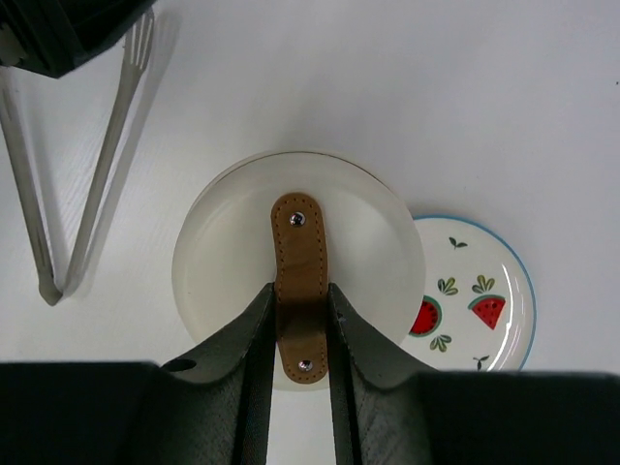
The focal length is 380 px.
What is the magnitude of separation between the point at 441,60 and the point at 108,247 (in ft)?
1.143

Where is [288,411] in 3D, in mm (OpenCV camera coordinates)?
(-22, 174, 374)

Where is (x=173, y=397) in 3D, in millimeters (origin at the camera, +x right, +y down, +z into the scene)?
(-12, 14, 33)

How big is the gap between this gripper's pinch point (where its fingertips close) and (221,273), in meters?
0.032

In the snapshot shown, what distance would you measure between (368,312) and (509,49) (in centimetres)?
32.0

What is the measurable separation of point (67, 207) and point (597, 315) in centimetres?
52.3

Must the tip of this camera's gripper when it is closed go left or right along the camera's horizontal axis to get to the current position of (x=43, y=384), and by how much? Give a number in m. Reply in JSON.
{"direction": "left", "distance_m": 0.020}

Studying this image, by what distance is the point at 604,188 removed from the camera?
367 millimetres

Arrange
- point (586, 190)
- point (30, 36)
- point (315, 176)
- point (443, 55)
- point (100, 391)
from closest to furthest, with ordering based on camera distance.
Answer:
point (100, 391)
point (30, 36)
point (315, 176)
point (443, 55)
point (586, 190)

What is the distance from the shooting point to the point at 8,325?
1.132ft

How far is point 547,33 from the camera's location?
0.346 meters

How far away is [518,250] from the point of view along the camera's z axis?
36.8 centimetres

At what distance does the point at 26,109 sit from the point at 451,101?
378 mm

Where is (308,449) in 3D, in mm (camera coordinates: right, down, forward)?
(-2, 215, 380)

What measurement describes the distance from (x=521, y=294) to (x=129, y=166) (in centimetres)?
38.4

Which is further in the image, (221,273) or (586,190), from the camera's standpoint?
(586,190)

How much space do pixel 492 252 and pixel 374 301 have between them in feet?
0.825

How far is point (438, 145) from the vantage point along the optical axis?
35.2 centimetres

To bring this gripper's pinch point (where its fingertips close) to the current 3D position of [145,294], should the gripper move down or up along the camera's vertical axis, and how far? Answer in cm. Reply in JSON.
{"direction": "down", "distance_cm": 3.4}

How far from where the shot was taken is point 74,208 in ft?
1.109

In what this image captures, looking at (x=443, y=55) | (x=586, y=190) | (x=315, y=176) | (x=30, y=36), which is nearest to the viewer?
(x=30, y=36)

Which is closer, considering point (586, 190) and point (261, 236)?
point (261, 236)

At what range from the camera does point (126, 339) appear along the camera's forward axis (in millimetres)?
354

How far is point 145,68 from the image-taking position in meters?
0.328

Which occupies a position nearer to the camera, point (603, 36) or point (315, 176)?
point (315, 176)

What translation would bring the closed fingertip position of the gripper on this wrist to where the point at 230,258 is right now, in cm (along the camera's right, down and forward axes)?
(-2.8, -1.1, 0.0)

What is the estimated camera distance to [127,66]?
0.327 meters
